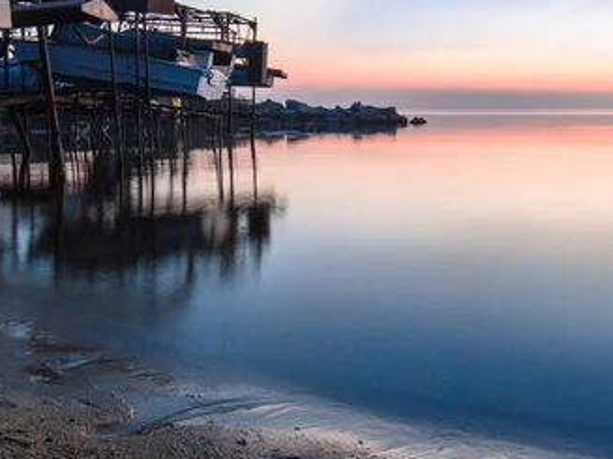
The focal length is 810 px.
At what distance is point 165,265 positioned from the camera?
9.89m

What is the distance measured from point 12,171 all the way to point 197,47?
28.2 feet

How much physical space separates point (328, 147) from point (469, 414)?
33580 mm

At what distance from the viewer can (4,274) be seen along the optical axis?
884cm

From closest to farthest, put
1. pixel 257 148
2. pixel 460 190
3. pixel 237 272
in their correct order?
pixel 237 272 → pixel 460 190 → pixel 257 148

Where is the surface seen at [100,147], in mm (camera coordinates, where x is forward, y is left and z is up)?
(26697, 6831, 2738)

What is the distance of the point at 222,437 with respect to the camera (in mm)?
4248

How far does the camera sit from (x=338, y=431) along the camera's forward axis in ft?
15.3

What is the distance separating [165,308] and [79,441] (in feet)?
12.4

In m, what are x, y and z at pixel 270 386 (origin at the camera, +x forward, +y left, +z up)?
(5.53, 0.24, -1.05)

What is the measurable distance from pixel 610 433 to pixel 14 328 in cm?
446

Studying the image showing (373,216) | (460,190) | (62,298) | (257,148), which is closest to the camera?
(62,298)

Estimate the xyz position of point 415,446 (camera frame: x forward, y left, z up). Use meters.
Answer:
(4.50, -0.59, -1.18)

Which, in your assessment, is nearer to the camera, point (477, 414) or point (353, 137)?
point (477, 414)

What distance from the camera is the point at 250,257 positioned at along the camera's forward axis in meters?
10.7

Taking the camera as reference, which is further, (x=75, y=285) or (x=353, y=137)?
(x=353, y=137)

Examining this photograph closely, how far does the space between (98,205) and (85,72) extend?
9055 millimetres

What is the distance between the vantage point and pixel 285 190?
1940cm

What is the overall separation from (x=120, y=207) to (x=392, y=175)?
34.2ft

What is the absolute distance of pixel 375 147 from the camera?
38228 millimetres

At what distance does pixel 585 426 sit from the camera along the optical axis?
4998 mm

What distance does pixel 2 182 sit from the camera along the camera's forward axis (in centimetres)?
1810

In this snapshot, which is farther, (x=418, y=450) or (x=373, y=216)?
(x=373, y=216)
